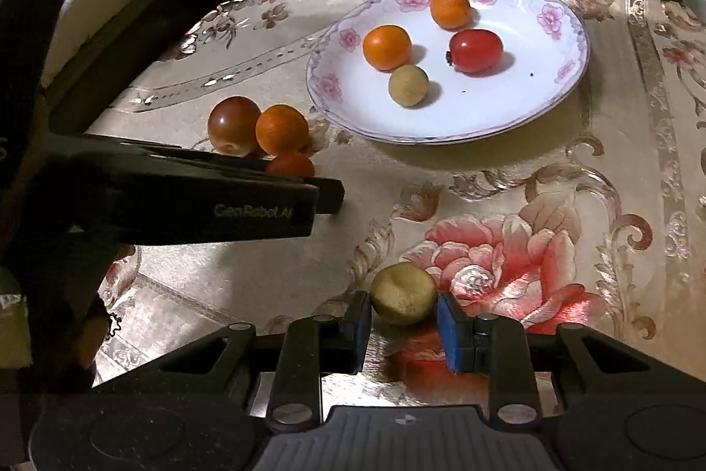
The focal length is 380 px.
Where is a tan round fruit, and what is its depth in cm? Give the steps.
Location: (404, 292)
Endpoints: (394, 265), (413, 324)
Span in pixels = √((413 - 394)² + (324 - 265)²) = 62 px
True span ≈ 2.4 cm
Depth = focal length · true span / span in pixels = 380 · 2.4 / 62 = 14.7 cm
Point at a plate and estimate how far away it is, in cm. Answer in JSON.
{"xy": [545, 59], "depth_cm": 22.5}
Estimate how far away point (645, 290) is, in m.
0.15
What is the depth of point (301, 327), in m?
0.09
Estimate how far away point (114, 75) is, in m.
0.32
